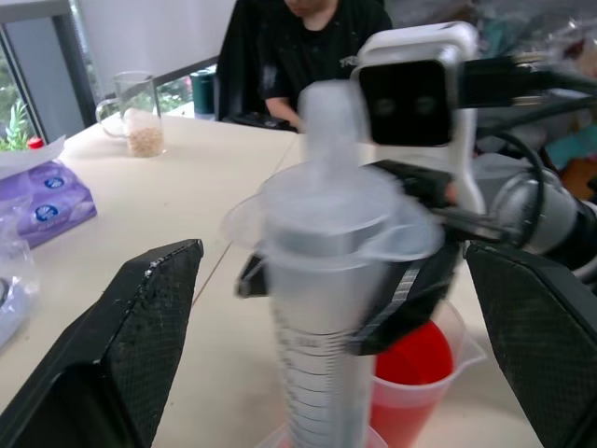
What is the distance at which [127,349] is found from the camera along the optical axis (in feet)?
0.201

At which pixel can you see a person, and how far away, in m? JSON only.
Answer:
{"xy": [317, 47], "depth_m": 1.028}

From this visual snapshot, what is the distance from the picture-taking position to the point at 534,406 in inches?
2.81

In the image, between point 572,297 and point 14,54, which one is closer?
point 572,297

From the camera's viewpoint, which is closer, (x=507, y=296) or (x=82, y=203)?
(x=507, y=296)

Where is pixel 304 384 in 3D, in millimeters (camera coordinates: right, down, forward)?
(2, 55, 127)

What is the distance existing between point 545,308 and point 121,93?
0.620m

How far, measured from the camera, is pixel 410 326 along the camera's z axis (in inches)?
4.24

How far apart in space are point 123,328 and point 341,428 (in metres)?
0.114

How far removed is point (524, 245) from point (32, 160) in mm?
472

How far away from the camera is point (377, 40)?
0.157 metres

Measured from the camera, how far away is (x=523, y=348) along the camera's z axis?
7.5cm

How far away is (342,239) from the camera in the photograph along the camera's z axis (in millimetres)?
91

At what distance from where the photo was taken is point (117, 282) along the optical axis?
70mm

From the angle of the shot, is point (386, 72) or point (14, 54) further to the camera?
point (14, 54)

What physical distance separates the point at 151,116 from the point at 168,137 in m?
0.105

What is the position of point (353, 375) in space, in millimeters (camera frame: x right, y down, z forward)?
(18, 50, 124)

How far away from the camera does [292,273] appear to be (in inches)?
3.85
